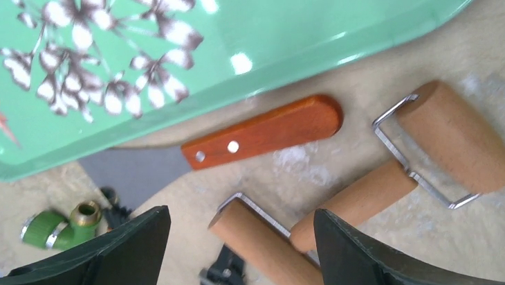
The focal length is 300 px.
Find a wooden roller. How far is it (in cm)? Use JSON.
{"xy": [247, 234], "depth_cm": 22.0}
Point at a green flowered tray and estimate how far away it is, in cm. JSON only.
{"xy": [88, 72], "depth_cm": 21.4}
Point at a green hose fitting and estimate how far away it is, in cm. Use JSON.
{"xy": [48, 232], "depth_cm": 31.0}
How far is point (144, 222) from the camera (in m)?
0.119
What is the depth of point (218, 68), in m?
0.184
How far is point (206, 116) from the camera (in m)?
0.207
